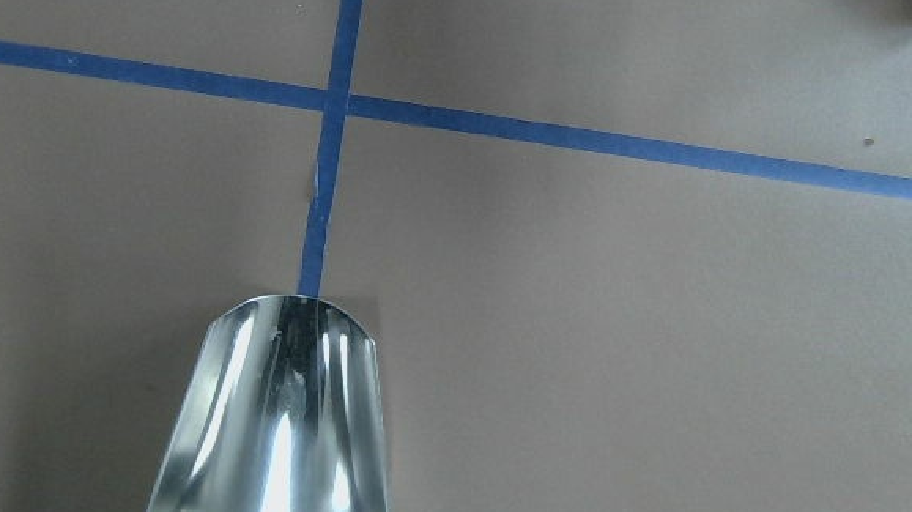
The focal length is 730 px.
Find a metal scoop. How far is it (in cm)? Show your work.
Location: (270, 497)
Edges: (170, 439), (383, 439)
Span in pixels = 383 - 170 = 213 px
Real span ≈ 8.9 cm
Depth = focal length × real span / span in pixels = 730 × 8.9 / 213 = 30.5 cm
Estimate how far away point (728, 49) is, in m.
0.351
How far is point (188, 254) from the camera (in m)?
0.325
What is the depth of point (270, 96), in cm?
33.0
